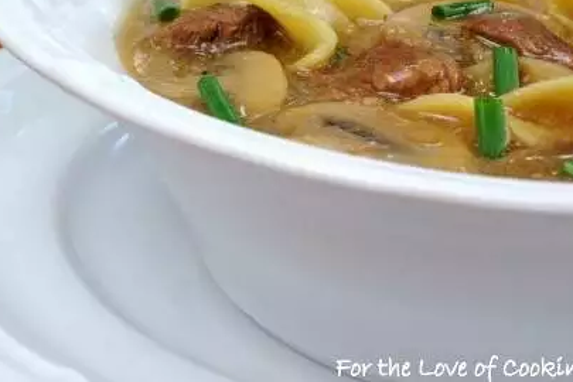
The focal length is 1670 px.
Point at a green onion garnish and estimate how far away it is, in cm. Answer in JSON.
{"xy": [461, 9], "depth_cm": 38.3}
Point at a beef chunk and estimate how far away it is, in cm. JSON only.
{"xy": [391, 72], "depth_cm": 34.9}
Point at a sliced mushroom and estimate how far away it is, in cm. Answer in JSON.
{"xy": [375, 133], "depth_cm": 33.1}
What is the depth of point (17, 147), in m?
0.39
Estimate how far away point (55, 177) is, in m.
0.38
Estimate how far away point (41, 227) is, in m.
0.36
